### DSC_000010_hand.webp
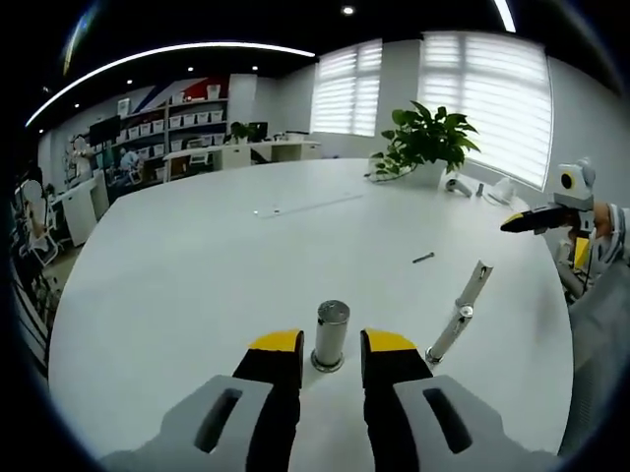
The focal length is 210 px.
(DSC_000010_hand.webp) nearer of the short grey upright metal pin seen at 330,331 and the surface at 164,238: the short grey upright metal pin seen at 330,331
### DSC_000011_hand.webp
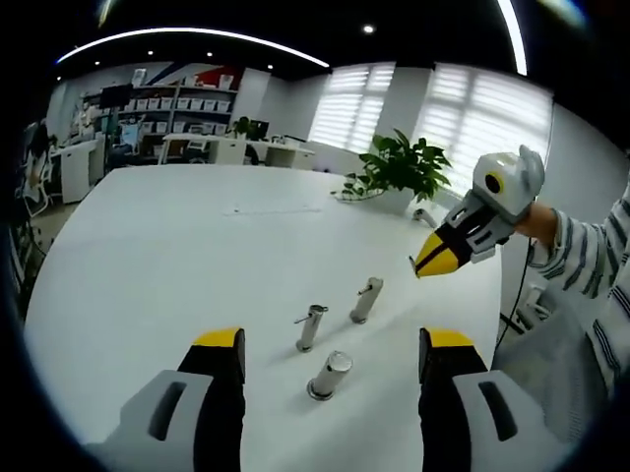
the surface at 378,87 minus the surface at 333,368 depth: 250.6 centimeters
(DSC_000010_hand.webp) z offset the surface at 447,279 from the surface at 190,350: 11.6 centimeters
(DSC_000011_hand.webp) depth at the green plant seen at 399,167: 77.3 centimeters
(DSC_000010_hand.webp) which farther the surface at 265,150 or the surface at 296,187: the surface at 265,150
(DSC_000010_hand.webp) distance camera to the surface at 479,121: 155.7 centimeters
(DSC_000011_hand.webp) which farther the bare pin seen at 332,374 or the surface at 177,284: the surface at 177,284
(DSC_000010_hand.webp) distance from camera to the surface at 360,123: 293.0 centimeters
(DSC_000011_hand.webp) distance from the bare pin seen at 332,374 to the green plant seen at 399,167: 80.4 centimeters
